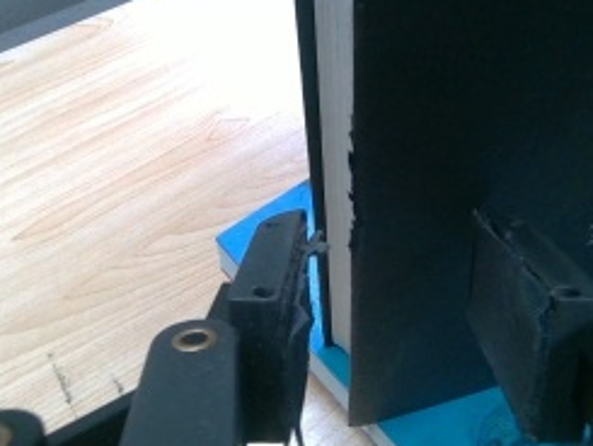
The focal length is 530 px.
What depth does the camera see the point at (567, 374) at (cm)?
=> 6.6 cm
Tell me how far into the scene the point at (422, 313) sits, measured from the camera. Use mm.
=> 139 mm
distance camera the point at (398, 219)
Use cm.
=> 9.5 cm
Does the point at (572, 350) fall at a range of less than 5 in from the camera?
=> yep
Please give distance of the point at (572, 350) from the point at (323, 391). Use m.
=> 0.187 m
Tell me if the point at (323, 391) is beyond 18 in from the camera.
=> nope
